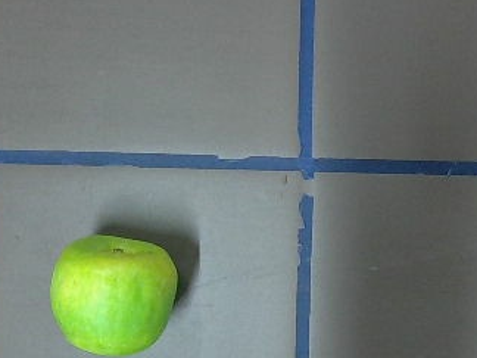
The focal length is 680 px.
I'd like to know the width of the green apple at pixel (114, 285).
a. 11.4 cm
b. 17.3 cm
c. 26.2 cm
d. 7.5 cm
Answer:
d. 7.5 cm
